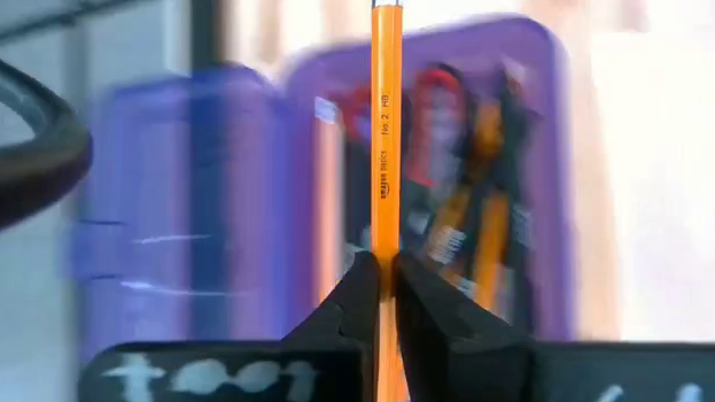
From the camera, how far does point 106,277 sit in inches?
10.32

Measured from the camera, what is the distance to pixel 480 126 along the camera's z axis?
0.616 ft

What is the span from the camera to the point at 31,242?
0.334m

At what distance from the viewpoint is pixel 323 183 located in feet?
0.731

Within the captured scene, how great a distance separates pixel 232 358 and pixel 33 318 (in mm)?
419

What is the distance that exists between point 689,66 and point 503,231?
0.369ft

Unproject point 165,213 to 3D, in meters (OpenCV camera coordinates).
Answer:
(-0.138, 0.009, 0.266)

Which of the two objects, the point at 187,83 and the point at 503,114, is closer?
the point at 503,114

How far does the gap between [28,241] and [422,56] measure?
381mm

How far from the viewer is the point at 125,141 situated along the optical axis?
261mm

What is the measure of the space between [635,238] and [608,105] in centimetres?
6.5

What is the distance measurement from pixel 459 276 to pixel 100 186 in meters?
0.251

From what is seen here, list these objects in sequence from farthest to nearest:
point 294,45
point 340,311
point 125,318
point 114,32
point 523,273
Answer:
1. point 114,32
2. point 125,318
3. point 294,45
4. point 523,273
5. point 340,311

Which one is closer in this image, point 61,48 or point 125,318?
point 125,318

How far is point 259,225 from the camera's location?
0.238 meters

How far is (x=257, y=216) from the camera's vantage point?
23.9 centimetres

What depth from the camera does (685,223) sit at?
168 millimetres

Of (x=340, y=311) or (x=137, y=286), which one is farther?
(x=137, y=286)

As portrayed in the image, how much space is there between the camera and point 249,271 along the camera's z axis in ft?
0.784

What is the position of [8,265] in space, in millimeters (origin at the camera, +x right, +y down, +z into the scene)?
(-329, 61, 344)

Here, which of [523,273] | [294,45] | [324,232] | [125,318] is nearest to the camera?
[523,273]

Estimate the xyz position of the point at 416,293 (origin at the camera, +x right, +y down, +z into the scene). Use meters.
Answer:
(0.012, 0.019, 0.078)

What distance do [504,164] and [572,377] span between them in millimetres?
159
